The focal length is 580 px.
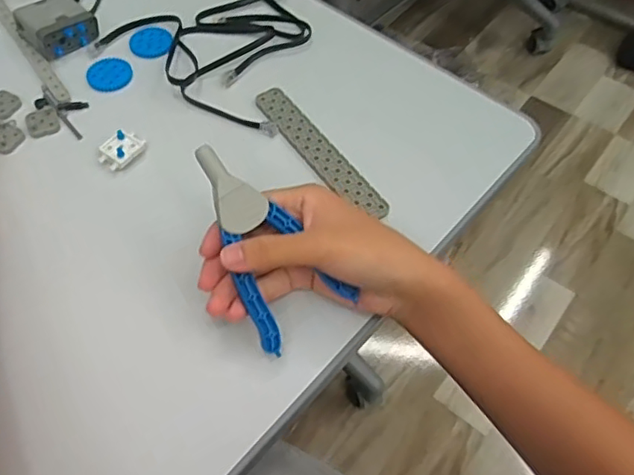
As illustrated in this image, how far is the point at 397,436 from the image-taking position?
0.950m

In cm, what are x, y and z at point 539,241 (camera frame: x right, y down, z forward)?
(43.4, 0.6, 121.4)

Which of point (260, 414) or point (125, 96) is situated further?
point (125, 96)

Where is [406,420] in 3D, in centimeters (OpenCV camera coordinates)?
(13.7, 29.1, 95.3)

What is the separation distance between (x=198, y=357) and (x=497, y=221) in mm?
945

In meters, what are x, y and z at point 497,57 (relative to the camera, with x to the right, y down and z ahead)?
(0.451, -0.463, 1.536)

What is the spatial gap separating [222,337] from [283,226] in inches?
3.33

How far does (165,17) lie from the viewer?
1.715 feet

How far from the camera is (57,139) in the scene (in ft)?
1.462

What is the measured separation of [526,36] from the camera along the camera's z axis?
4.813 feet

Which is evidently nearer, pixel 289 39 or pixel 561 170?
pixel 289 39

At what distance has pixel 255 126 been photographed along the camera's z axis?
465 millimetres

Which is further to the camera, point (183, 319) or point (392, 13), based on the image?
point (392, 13)

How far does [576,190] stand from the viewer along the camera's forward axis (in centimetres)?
125.6

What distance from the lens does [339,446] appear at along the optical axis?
0.941 metres

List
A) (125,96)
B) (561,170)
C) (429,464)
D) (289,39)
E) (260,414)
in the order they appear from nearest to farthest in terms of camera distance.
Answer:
(260,414) → (125,96) → (289,39) → (429,464) → (561,170)

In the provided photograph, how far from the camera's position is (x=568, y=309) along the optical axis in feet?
3.636

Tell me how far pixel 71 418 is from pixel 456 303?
9.60 inches

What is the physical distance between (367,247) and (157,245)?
0.495ft

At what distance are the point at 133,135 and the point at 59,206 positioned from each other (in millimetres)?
81

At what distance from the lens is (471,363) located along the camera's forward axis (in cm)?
37.8

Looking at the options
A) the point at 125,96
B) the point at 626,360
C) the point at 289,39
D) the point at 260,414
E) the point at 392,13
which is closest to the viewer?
the point at 260,414

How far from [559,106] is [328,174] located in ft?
3.778
